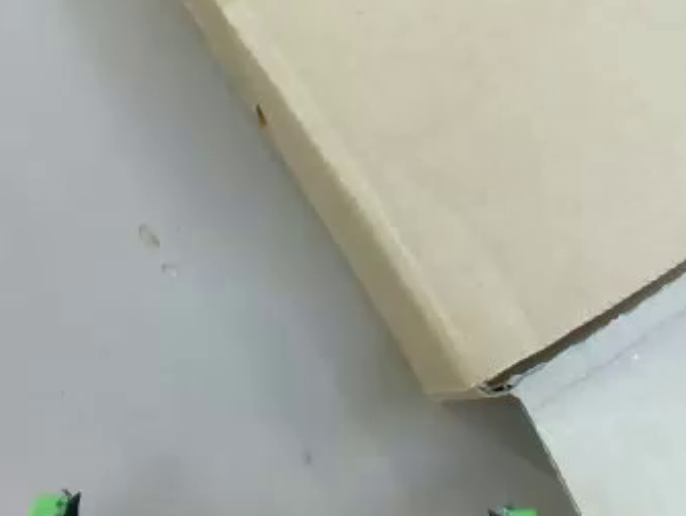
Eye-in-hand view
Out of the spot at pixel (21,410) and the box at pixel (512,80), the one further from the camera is the spot at pixel (21,410).
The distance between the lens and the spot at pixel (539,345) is 13 cm.
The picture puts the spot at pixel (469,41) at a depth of 14 cm.
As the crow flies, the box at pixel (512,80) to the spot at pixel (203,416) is 15 cm.
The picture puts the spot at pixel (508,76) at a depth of 14 cm.
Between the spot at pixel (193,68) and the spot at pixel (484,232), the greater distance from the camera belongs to the spot at pixel (193,68).
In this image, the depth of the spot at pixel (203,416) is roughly 24 cm.
